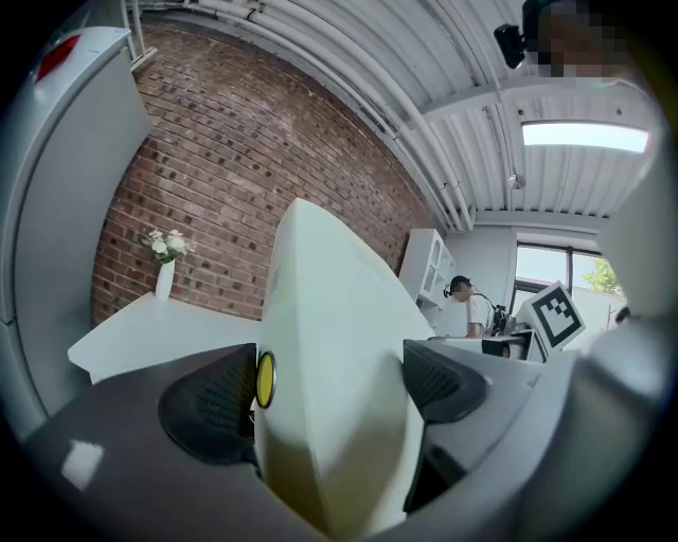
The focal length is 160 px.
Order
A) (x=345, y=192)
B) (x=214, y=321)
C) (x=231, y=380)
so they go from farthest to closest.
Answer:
(x=345, y=192)
(x=214, y=321)
(x=231, y=380)

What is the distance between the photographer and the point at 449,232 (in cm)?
232.8

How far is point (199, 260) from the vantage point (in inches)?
26.15

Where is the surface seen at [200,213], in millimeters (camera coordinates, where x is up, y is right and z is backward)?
(283, -685, -635)

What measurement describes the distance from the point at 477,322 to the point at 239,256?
1666mm

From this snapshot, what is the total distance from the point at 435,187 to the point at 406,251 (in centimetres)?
94.8

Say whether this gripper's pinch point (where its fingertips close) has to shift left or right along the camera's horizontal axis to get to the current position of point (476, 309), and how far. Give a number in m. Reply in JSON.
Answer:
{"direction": "right", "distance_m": 1.062}

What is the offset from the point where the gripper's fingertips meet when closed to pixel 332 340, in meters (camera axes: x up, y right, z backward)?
(0.017, -0.011, 0.032)

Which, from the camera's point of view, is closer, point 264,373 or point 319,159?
point 264,373

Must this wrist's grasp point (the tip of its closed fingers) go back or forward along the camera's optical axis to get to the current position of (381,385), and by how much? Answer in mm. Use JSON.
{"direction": "back", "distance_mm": 32}

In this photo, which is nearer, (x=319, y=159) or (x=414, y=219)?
(x=319, y=159)

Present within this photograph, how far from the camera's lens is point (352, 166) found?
112.3 cm

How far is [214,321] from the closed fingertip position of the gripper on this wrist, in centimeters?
81.8

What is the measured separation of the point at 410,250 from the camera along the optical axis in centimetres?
152.1

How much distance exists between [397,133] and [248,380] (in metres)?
1.786

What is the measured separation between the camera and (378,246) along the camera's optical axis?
1394mm

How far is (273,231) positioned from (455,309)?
2.273 m

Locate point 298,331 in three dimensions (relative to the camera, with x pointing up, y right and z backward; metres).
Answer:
(-0.029, -0.018, -0.071)

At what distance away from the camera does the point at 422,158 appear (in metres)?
1.271

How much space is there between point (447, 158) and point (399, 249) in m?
1.310

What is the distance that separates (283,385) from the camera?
6.0cm

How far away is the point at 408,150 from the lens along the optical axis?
129.3 centimetres

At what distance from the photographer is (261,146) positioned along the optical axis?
741mm

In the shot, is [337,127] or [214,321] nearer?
[214,321]

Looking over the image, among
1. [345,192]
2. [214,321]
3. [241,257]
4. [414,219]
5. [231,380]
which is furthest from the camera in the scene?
[414,219]

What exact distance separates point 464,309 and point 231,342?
2.416 metres

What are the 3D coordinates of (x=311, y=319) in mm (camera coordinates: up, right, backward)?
(-26, -13, -79)
